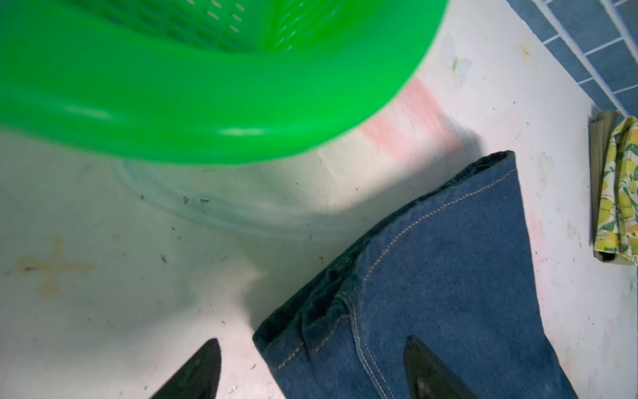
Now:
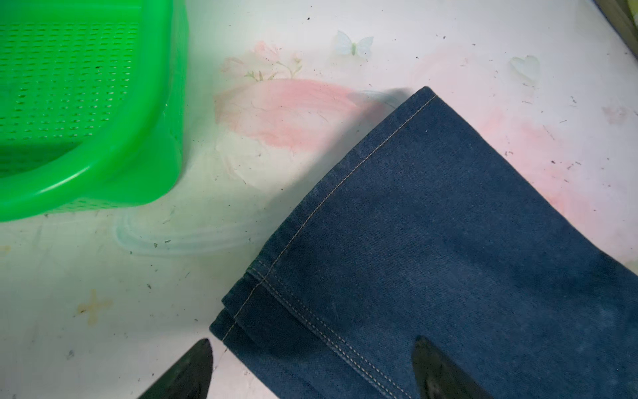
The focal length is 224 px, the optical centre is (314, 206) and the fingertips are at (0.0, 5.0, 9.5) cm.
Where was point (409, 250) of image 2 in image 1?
[452, 302]
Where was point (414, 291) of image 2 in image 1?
[442, 340]
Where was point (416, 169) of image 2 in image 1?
[482, 228]
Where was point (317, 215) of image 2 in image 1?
[397, 242]
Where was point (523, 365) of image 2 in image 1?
out of view
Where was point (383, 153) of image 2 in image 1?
[469, 202]
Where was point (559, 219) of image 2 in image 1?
[536, 305]
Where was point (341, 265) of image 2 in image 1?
[397, 300]
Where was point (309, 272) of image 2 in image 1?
[373, 301]
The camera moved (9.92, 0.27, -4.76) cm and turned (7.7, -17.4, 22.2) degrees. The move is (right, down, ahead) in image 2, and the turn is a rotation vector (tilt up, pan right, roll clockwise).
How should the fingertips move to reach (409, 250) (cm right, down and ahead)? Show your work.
Same point in image 1: (452, 302)
Lens distortion: small
Without the rotation = (452, 302) rotated by (-7.7, 17.4, -22.2) degrees = (636, 277)
Disparity in x = 636 - 409 = 227 px
Pixels from centre = 636 - 314 = 322 px
Depth = (focal length * move right - pixels from centre * move ahead) / disparity = (224 * 9.92 - 322 * (-4.76)) / 227 = (2222.08 - (-1532.72)) / 227 = 3754.8 / 227 = 16.5 cm
Right of the camera: about 7.0 cm
Down from the camera: about 3.0 cm
From the fingertips = (right, down, depth) - fingertips = (7.0, 3.0, 16.5) - (0.0, 5.0, 9.5) = (7.0, -2.0, 7.0) cm
Would closing now pinch that exact spot? no
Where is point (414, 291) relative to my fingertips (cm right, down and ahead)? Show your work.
Same point in image 1: (442, 340)
Lens distortion: small
Without the rotation = (442, 340) rotated by (-7.7, 17.4, -22.2) degrees = (652, 336)
Disparity in x = 652 - 414 = 238 px
Pixels from centre = 652 - 314 = 338 px
Depth = (focal length * move right - pixels from centre * move ahead) / disparity = (224 * 9.92 - 338 * (-4.76)) / 238 = (2222.08 - (-1608.88)) / 238 = 3830.96 / 238 = 16.1 cm
Right of the camera: about 7.2 cm
Down from the camera: about 5.7 cm
From the fingertips = (right, down, depth) - fingertips = (7.2, 5.7, 16.1) - (0.0, 5.0, 9.5) = (7.2, 0.7, 6.6) cm
Would closing now pinch that exact spot? no
